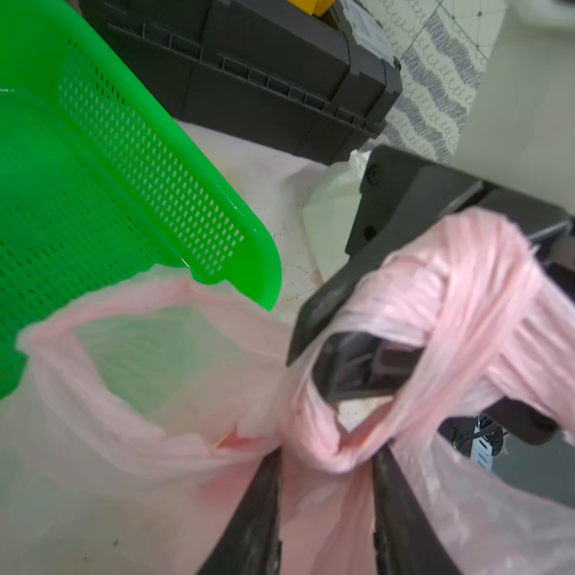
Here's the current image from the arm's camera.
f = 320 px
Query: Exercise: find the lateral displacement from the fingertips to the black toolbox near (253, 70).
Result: 3.7 in to the left
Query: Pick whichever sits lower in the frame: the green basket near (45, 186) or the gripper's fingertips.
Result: the gripper's fingertips
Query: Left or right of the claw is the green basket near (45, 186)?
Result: left
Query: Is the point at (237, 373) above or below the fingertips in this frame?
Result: above
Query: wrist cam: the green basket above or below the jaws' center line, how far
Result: 0.9 in up
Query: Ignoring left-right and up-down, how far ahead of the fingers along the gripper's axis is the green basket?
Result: 10.0 in
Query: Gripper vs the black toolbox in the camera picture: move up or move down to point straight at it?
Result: up
